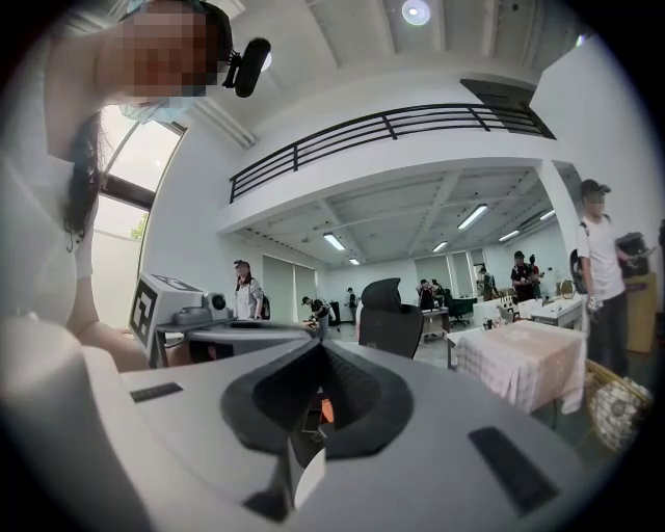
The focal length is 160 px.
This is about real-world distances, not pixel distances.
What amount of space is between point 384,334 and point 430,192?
8.746ft

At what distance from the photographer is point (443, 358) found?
2014mm

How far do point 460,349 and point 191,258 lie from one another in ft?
10.961

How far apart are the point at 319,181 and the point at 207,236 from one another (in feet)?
6.811

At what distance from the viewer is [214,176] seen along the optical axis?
94.89 inches

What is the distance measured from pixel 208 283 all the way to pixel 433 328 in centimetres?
450.0

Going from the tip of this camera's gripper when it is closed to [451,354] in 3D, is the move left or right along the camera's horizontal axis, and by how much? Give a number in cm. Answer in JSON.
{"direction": "right", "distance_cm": 135.0}

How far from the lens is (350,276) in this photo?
15.666ft

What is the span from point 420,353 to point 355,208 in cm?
297.0

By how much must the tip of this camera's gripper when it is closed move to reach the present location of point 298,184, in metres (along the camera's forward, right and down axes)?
(1.865, -0.392, -1.150)

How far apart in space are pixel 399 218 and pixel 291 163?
247.9 cm

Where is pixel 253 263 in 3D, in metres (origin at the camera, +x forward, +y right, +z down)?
(3.209, -1.627, -0.041)

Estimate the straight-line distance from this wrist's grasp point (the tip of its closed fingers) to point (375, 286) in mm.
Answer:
818

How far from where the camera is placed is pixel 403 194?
2382mm

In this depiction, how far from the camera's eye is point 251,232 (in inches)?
125.37

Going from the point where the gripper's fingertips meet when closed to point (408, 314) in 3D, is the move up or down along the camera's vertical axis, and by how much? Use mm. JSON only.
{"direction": "down", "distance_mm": 165}

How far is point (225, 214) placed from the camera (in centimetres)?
248.1

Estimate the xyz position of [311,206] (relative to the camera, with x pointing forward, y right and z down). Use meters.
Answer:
(2.568, -0.290, -1.006)

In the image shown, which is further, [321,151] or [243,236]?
[243,236]

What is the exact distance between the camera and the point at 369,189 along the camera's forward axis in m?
2.278

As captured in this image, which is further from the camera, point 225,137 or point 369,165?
point 225,137

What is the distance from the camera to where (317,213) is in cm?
281.8

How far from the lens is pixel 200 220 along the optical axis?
7.063 ft

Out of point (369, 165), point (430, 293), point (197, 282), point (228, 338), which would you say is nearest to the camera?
point (228, 338)

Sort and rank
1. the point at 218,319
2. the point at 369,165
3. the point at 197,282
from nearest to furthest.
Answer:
the point at 218,319 < the point at 369,165 < the point at 197,282

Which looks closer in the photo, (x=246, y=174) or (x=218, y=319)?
(x=218, y=319)

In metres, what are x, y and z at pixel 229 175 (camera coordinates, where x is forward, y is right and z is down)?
(2.736, -2.101, -1.916)
